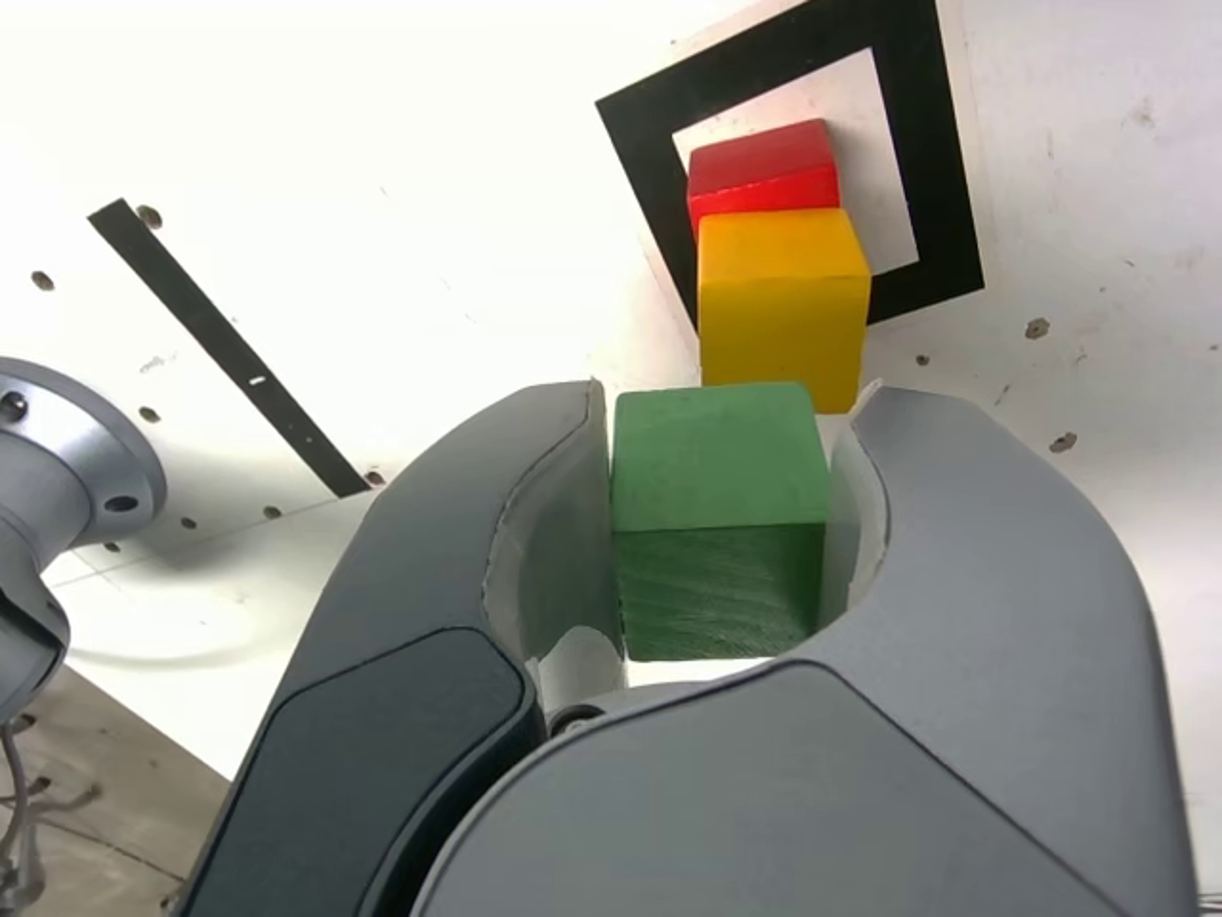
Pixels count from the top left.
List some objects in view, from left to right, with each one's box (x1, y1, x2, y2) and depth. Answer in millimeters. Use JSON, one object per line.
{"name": "red block", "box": [687, 118, 840, 237], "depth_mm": 201}
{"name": "yellow block", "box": [699, 208, 871, 413], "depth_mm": 175}

